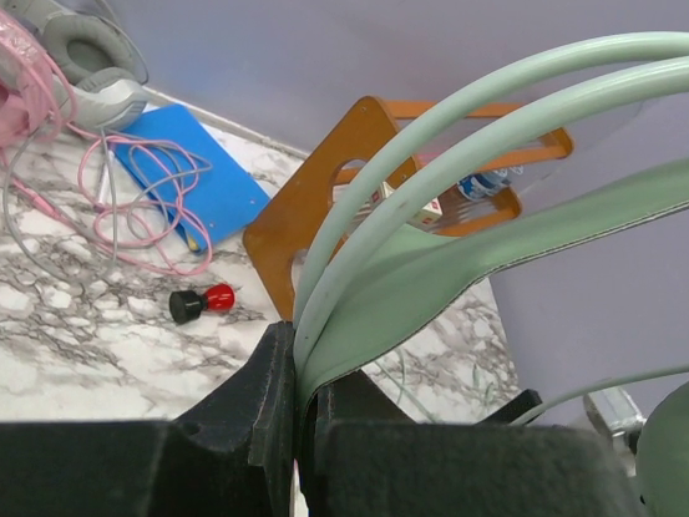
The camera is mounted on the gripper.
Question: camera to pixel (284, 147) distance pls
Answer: Around 87.7 cm.

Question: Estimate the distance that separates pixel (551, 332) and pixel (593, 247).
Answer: They're about 18.3 cm apart.

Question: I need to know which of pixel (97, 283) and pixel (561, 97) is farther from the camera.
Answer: pixel (97, 283)

